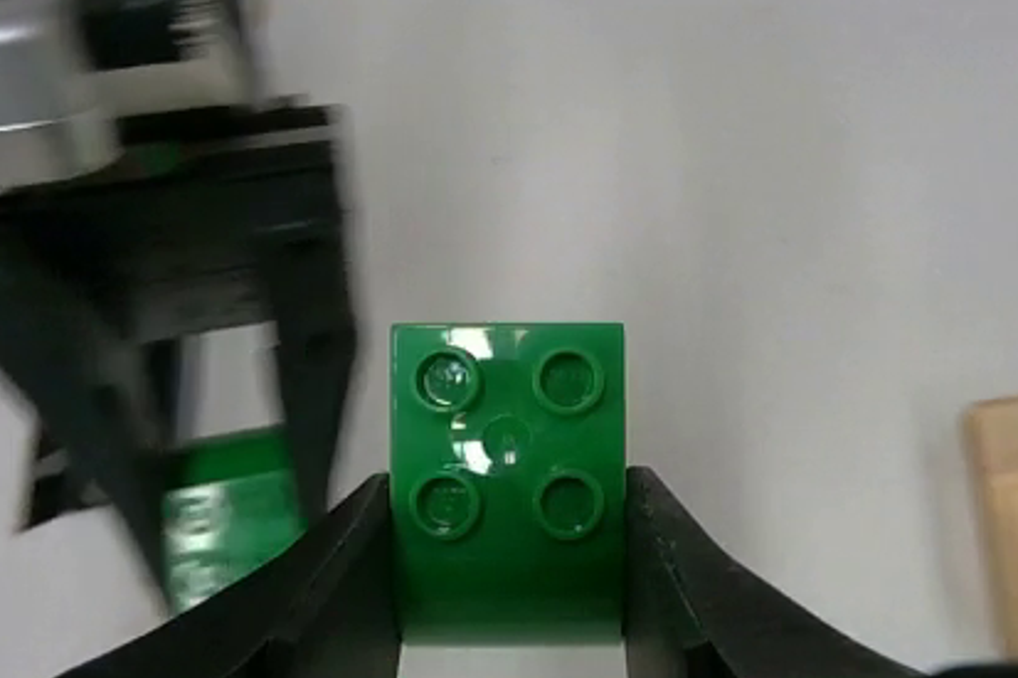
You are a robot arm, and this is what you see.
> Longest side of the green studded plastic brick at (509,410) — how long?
44 millimeters
